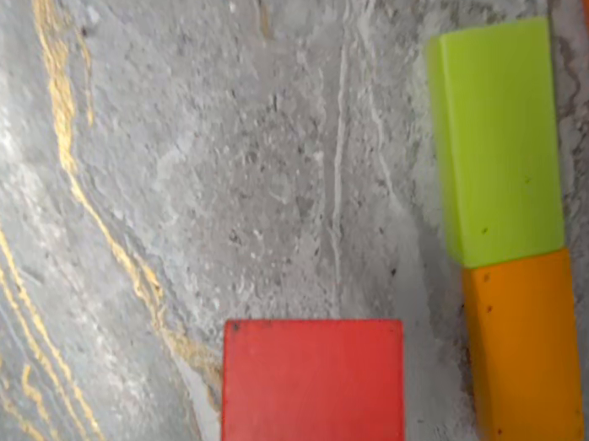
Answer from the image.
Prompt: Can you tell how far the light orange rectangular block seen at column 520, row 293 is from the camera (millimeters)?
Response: The depth is 162 mm.

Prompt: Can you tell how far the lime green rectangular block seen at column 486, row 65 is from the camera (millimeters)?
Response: The depth is 151 mm.

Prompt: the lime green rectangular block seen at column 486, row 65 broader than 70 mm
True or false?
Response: false

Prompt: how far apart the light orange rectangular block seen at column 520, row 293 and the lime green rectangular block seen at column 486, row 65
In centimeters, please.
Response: Estimated: 6.1 cm.

